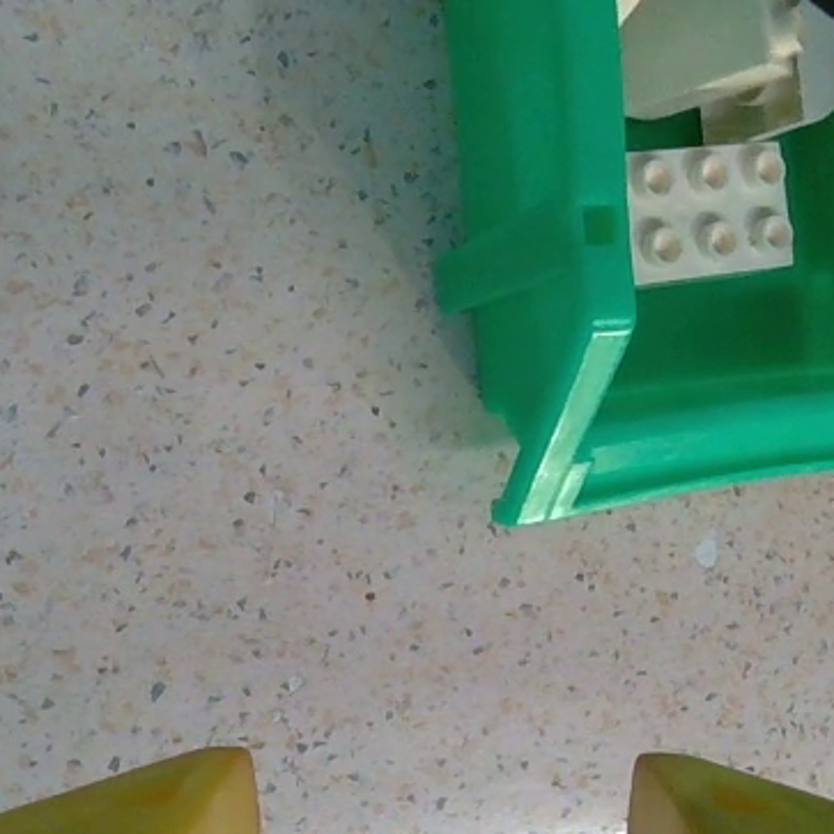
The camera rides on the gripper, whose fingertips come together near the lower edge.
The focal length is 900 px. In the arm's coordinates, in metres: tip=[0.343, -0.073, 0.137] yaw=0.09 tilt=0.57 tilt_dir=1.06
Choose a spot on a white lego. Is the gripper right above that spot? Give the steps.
White lego: at (708, 207)
Where the gripper would land: (261, 610)
Gap right in the picture ≈ 0.104 m
Gap up in the picture ≈ 0.098 m
Picture right, in the arm's axes = (cos(yaw), sin(yaw)) = (cos(0.09), sin(0.09)) = (0.996, 0.090)
Picture up, in the arm's axes = (-sin(yaw), cos(yaw)) = (-0.090, 0.996)
Move = gap right × picture right + gap up × picture up = 0.104 × (0.996, 0.090) + 0.098 × (-0.090, 0.996) = (0.095, 0.107) m
Goal = tip + move = (0.343, -0.073) + (0.095, 0.107) = (0.438, 0.034) m
Distance to move = √(0.095² + 0.107²) = 0.143 m
Lined up (within 0.02 m)? 0.143 ≥ 0.02, so no
